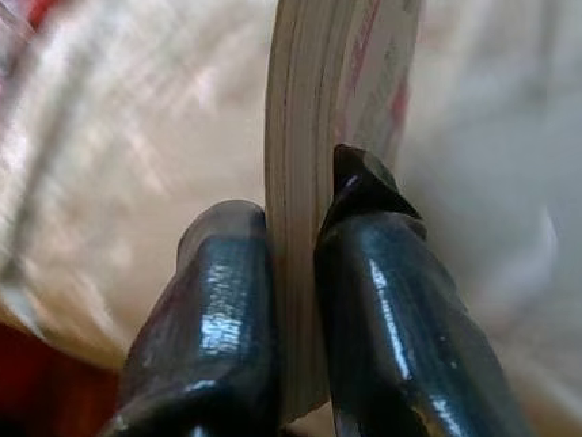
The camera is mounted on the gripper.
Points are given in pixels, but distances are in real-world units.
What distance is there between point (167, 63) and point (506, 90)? 0.369 m.
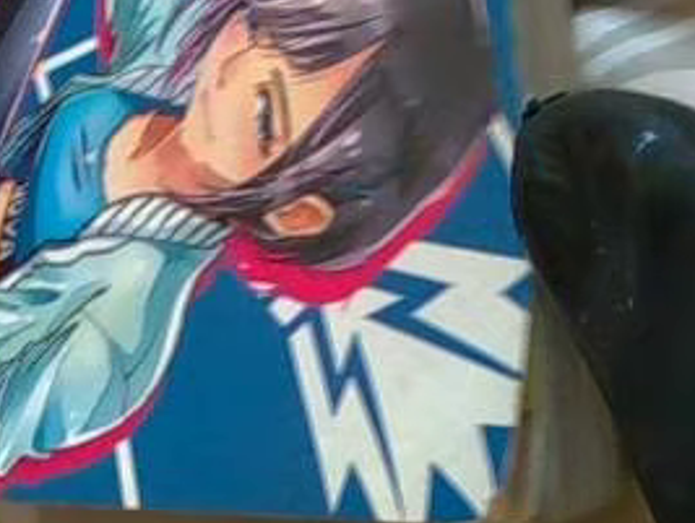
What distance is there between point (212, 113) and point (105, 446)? 0.050 m.
